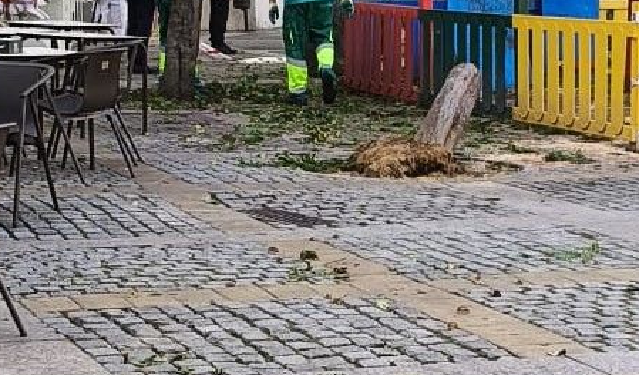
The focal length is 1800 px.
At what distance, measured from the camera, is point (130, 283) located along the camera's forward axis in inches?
318

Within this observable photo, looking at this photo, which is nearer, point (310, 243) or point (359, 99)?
point (310, 243)

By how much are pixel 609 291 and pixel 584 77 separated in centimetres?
589

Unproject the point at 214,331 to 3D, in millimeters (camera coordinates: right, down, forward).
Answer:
(-414, 566, 7103)

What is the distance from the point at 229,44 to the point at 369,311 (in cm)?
1759

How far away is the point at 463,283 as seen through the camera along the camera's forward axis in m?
8.13

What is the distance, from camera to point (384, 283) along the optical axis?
8121 millimetres

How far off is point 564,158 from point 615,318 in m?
5.28

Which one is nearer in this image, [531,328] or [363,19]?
[531,328]

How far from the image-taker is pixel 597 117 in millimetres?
13604

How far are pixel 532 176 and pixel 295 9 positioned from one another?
15.1ft

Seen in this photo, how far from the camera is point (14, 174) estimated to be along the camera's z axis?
30.9ft

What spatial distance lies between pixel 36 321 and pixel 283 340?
1015 mm

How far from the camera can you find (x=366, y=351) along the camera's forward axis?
6.81 meters

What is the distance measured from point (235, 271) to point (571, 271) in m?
1.58

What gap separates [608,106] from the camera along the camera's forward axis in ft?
44.2

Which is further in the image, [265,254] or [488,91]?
[488,91]

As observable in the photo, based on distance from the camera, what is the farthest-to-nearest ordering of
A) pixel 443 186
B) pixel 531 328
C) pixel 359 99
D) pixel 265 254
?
pixel 359 99 → pixel 443 186 → pixel 265 254 → pixel 531 328

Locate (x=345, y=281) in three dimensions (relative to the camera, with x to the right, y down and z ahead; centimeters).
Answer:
(12, 43, 816)

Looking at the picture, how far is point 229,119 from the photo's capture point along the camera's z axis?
1509cm

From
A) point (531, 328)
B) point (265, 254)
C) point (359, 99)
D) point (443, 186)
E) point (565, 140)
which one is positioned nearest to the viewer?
point (531, 328)

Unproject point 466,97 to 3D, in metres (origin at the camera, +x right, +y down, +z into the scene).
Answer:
(1.04, -0.63, 12.64)

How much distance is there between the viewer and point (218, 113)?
15.5 metres
